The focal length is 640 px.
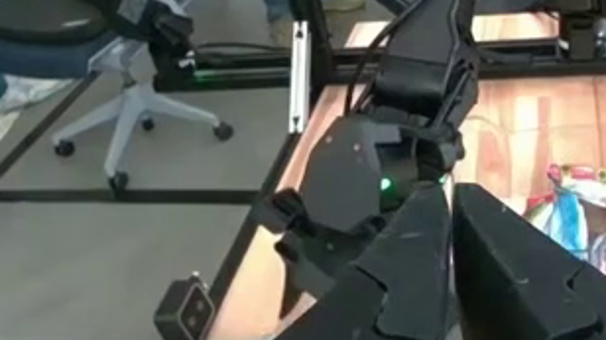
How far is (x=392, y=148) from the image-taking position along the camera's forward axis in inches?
18.24

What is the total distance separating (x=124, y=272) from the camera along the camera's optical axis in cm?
198.8

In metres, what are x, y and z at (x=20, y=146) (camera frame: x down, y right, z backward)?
(-0.103, -1.094, -2.708)

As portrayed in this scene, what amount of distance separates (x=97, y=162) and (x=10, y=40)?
555 mm

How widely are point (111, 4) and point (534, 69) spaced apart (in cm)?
58.5

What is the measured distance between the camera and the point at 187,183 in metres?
2.24

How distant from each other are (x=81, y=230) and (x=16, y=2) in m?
0.78

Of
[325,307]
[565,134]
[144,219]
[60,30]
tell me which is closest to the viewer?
[325,307]

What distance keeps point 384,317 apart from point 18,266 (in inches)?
88.92

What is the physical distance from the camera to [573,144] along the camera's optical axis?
707mm

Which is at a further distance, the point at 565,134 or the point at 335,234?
the point at 565,134

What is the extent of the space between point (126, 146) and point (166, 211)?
469mm

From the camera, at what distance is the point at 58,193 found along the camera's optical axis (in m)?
2.38

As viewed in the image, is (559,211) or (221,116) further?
(221,116)

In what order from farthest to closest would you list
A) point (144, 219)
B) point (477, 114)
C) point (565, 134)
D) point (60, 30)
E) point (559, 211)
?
point (144, 219)
point (60, 30)
point (477, 114)
point (565, 134)
point (559, 211)

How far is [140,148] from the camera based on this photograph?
2.48 metres

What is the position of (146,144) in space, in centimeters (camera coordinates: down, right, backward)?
(-10.2, -56.7, -249.2)

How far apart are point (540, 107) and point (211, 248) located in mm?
1346

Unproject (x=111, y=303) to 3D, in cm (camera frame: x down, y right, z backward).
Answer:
(36.2, -51.6, -190.5)

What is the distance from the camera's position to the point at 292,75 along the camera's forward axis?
2.874 ft

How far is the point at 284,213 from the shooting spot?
1.801 ft

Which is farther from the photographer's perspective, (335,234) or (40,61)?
(40,61)

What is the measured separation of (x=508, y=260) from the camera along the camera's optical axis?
75 mm
